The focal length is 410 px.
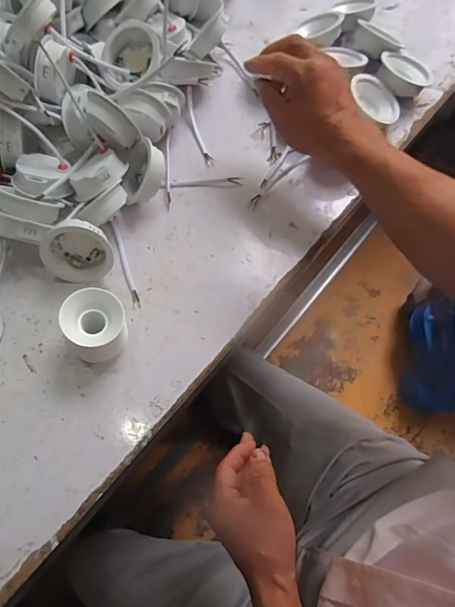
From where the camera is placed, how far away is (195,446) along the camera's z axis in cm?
107.0

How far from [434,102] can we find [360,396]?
80.2cm

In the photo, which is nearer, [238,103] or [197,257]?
[197,257]

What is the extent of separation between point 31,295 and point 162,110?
257 mm

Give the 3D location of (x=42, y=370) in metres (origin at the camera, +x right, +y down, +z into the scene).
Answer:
(-0.188, 0.069, 0.383)

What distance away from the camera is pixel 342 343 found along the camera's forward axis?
1235 mm

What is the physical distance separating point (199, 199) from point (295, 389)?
1.027ft

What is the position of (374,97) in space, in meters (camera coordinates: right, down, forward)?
(0.174, -0.250, 0.549)

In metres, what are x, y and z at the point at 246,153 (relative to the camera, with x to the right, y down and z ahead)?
(0.018, -0.182, 0.527)

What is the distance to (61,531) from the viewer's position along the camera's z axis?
32.5cm

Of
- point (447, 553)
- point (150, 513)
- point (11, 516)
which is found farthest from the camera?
point (150, 513)

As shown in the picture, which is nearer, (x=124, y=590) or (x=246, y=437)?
(x=246, y=437)

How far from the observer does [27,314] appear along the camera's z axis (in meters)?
0.407

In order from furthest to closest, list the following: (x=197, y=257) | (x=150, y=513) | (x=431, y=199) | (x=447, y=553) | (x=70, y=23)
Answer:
(x=150, y=513) → (x=70, y=23) → (x=197, y=257) → (x=431, y=199) → (x=447, y=553)

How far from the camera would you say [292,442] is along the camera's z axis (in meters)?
0.547

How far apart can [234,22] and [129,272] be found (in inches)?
17.18

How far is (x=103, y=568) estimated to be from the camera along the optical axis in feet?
1.629

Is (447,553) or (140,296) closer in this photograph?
(447,553)

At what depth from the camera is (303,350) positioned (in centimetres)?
122.3

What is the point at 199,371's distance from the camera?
1.302ft

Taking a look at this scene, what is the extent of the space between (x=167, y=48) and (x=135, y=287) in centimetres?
32.9

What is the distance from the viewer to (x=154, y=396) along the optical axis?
38.3 centimetres

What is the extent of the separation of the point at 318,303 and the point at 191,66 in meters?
0.870
